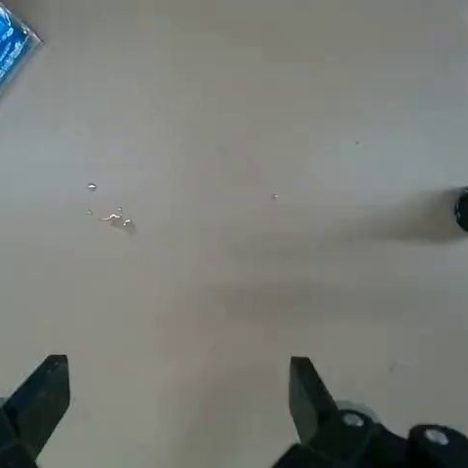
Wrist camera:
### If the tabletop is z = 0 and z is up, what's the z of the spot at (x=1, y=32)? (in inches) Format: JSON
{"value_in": 2.4}

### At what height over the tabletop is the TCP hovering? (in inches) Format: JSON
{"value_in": 18.6}

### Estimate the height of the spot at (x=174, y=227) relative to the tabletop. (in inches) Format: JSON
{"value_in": 0.0}

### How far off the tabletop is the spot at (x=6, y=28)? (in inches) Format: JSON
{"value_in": 2.4}

